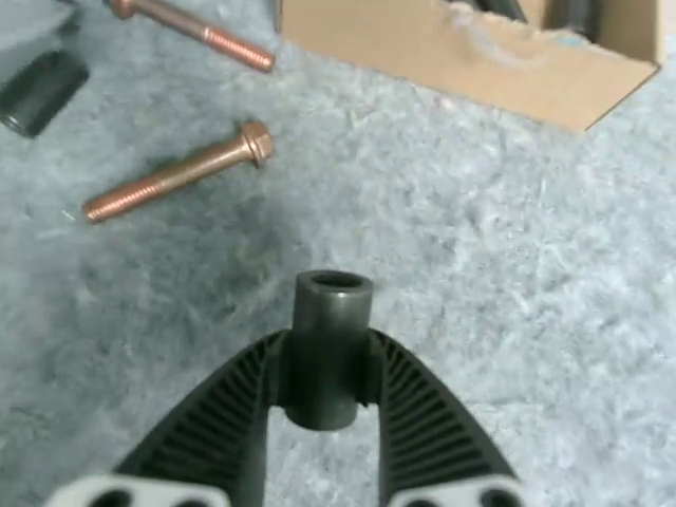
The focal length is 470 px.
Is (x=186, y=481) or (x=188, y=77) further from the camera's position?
(x=188, y=77)

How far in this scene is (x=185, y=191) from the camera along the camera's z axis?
0.186 metres

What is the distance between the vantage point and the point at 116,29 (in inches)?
7.97

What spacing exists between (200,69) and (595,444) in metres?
0.219

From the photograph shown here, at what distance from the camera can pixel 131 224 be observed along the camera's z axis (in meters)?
0.179

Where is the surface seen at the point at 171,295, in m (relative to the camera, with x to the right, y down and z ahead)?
(-0.065, 0.015, 0.174)

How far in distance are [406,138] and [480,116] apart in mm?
39

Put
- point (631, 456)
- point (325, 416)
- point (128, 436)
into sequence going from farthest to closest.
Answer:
point (631, 456), point (128, 436), point (325, 416)

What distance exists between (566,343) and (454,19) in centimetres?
13.4

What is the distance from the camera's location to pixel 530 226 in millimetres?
208

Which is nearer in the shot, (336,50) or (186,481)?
(186,481)

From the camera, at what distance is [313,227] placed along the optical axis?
19.0cm

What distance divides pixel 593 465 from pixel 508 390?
0.135 ft

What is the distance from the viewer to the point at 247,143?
0.185 metres

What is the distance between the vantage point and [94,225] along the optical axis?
17.7cm

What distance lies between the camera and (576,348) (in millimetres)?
194

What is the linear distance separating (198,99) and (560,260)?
16.7 centimetres

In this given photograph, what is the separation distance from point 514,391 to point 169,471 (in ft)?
0.470

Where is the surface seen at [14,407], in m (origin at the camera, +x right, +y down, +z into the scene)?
(-0.110, 0.050, 0.155)

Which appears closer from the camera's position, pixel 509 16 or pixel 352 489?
pixel 352 489

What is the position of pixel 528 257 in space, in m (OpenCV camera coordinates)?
(0.076, 0.001, 0.203)

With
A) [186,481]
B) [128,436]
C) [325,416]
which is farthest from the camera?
[128,436]

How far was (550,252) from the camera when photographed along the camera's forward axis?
205mm
